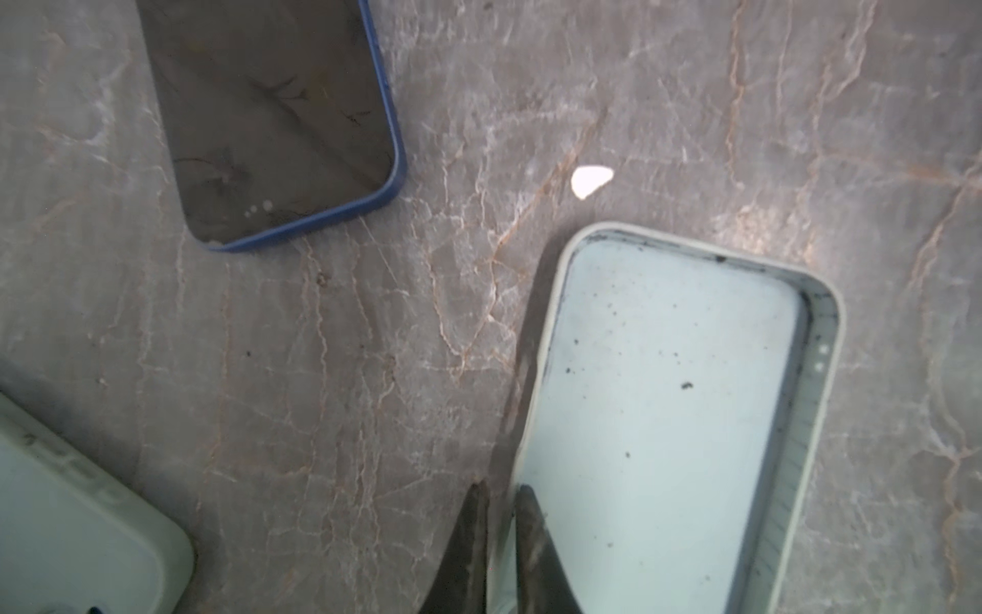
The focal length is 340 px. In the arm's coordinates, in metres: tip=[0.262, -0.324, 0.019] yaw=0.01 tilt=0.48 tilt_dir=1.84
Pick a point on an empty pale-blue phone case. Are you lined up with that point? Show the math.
Empty pale-blue phone case: at (664, 398)
Where the gripper would land: (505, 476)
Error right in the image ≈ 0.047 m
Error up in the image ≈ 0.025 m
Image right, in the arm's axes = (cos(yaw), sin(yaw)) = (cos(0.01), sin(0.01)) = (1.000, 0.010)
Image up, in the arm's axes = (-sin(yaw), cos(yaw)) = (-0.010, 1.000)
Move = error right × image right + error up × image up = 0.047 × (1.000, 0.010) + 0.025 × (-0.010, 1.000) = (0.047, 0.025) m
Goal = tip + move = (0.262, -0.324) + (0.047, 0.025) = (0.309, -0.299) m
Length of the move = √(0.047² + 0.025²) = 0.053 m
Lined up (within 0.02 m)? 0.053 ≥ 0.02, so no
